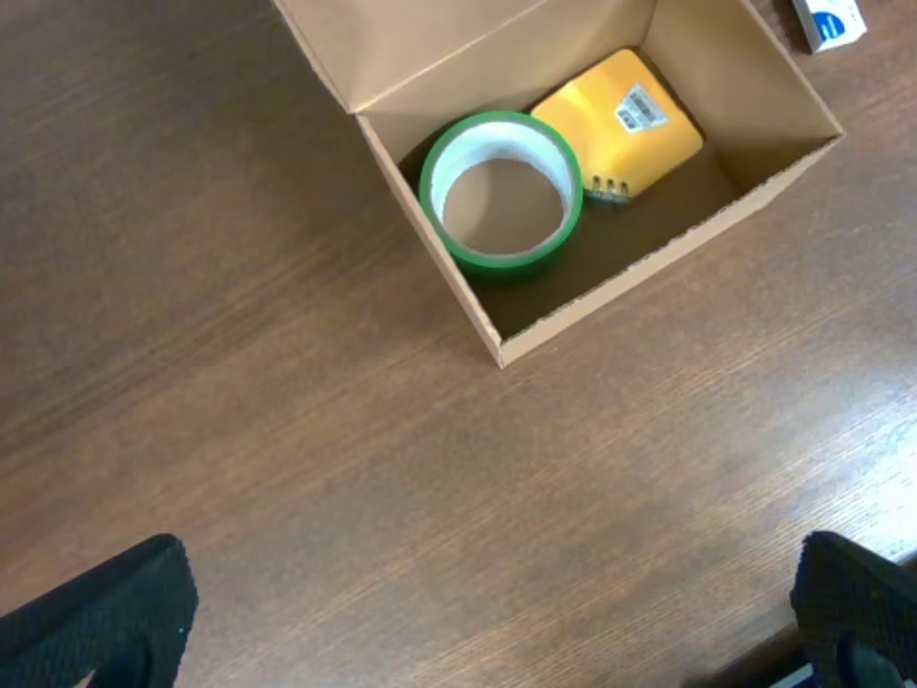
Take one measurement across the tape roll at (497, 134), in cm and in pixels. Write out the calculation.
True span ≈ 9.2 cm
Edge pixels: (460, 121), (547, 260)
Span in the image = √((547 - 460)² + (260 - 121)²) = 164 px
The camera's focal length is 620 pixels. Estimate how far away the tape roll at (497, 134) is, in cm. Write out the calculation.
Distance = focal length · true span / span in the image = 620 · 9.2 / 164 = 34.8 cm
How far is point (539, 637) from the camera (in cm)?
36.0
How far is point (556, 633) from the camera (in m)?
0.360
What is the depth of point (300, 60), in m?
0.405
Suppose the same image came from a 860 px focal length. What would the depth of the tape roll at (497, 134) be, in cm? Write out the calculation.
Distance = focal length · true span / span in the image = 860 · 9.2 / 164 = 48.2 cm
